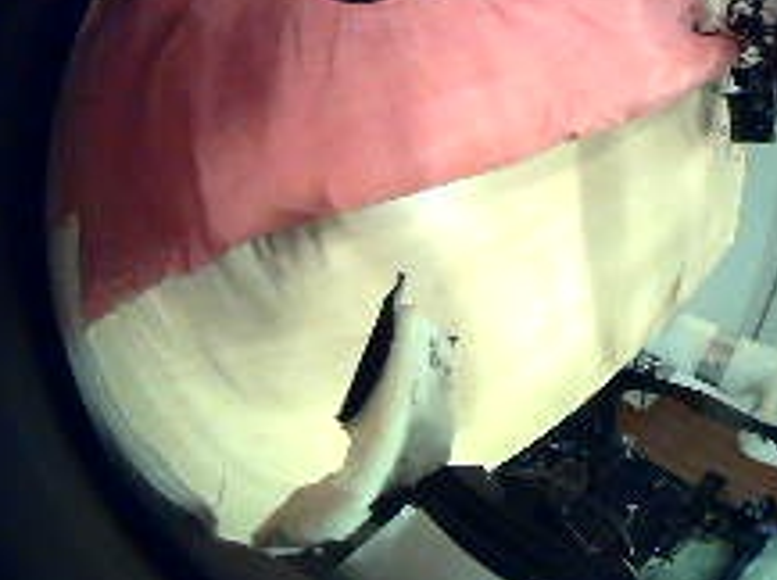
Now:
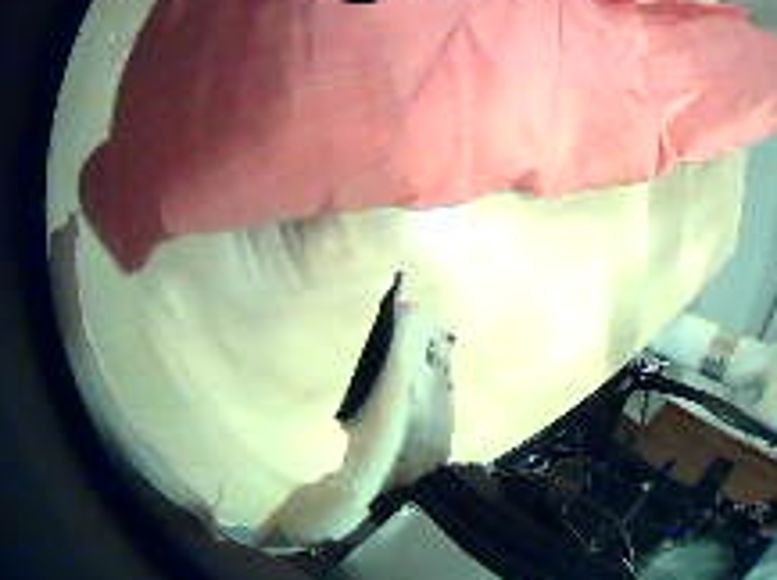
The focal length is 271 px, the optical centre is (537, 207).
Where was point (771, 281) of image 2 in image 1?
[772, 265]
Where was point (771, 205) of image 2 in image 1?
[772, 188]
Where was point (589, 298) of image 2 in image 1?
[563, 321]
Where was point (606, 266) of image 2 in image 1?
[583, 284]
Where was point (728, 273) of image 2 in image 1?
[728, 258]
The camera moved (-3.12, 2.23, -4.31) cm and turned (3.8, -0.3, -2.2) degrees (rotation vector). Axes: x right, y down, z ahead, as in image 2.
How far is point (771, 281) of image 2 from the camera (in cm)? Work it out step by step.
Match in image 1: (772, 265)
Lens distortion: too large to triangulate
Depth ≈ 89.6 cm
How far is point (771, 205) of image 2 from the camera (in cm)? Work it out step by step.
Match in image 1: (772, 188)
Lens distortion: too large to triangulate
Depth ≈ 84.9 cm
